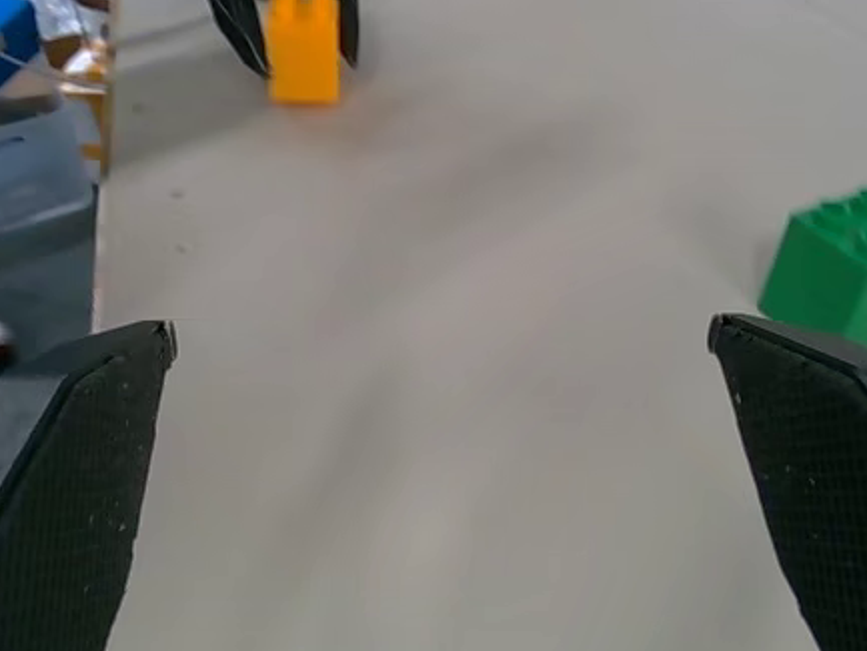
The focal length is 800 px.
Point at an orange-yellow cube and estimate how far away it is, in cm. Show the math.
Location: (305, 41)
Edges: (265, 45), (339, 45)
Apparent span = 339 - 265 = 74 px
Actual span ≈ 3.2 cm
Depth = focal length · actual span / apparent span = 800 · 3.2 / 74 = 34.6 cm
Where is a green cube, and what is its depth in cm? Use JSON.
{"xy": [855, 265], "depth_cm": 21.7}
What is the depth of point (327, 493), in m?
0.21
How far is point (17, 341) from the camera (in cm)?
121.4
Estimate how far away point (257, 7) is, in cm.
37.1
